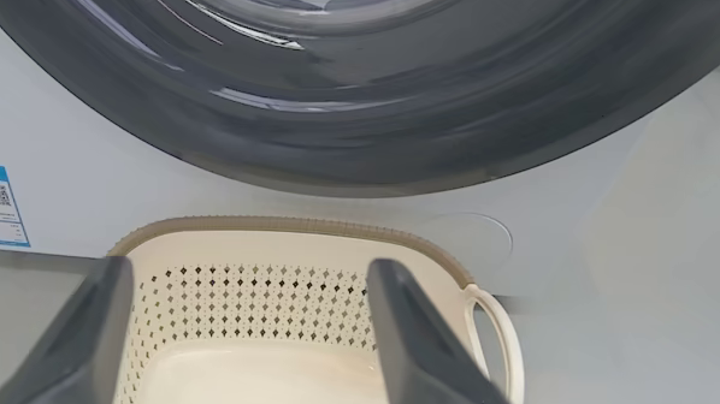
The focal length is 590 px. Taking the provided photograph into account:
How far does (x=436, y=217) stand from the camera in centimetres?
54.8

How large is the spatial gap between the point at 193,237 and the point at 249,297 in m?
0.090

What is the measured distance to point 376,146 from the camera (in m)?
0.363

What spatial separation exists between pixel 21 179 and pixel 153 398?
0.228m

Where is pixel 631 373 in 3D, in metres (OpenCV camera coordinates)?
(0.273, 0.175, 0.639)

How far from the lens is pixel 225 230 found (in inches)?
18.64

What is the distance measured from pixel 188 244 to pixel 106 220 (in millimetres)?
116

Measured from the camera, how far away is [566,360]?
634 mm

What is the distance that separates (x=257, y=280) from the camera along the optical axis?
1.686ft

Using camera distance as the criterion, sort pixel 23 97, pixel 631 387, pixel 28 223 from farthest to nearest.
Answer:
pixel 631 387, pixel 28 223, pixel 23 97

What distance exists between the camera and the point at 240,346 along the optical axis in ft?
1.783

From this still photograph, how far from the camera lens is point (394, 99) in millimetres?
395

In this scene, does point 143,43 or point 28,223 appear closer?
point 143,43

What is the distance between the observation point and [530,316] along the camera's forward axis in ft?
2.192

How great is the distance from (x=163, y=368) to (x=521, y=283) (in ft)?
1.195

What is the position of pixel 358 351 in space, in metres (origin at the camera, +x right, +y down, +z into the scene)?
(-0.002, 0.144, 0.566)

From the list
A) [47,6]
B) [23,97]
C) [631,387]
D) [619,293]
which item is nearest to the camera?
[47,6]

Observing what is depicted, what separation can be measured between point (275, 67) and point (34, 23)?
0.158m

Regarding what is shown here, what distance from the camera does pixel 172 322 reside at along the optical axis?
51.0 centimetres

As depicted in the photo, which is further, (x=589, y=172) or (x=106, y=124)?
(x=589, y=172)

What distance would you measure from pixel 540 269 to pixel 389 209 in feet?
0.581

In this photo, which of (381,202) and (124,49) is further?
(381,202)

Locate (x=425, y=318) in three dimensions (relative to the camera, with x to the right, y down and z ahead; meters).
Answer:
(0.009, 0.017, 0.089)
